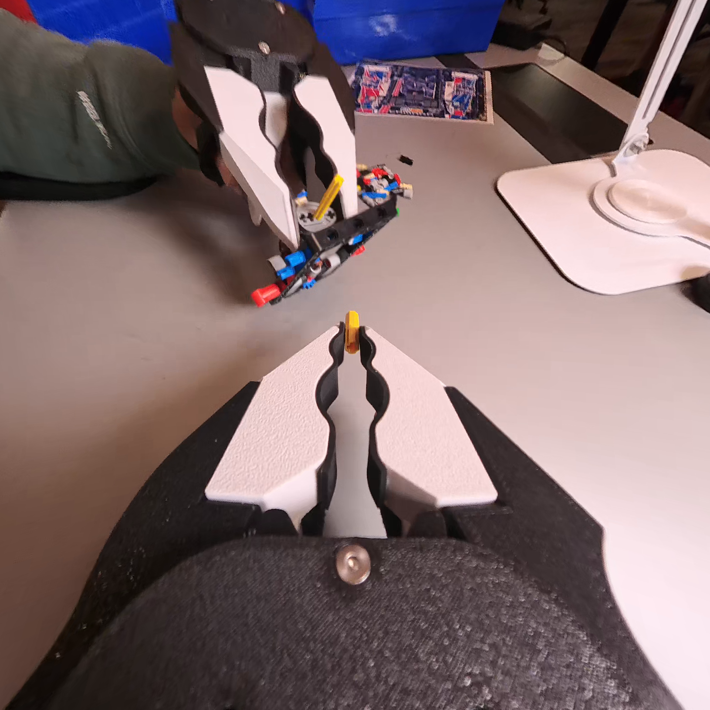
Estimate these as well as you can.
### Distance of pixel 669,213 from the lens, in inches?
roughly 10 in

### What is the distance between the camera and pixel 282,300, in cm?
roughly 23 cm

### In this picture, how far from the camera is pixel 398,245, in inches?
roughly 10 in

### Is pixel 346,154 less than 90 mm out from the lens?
no

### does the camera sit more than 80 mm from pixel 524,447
yes

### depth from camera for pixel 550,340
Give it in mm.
roughly 211 mm

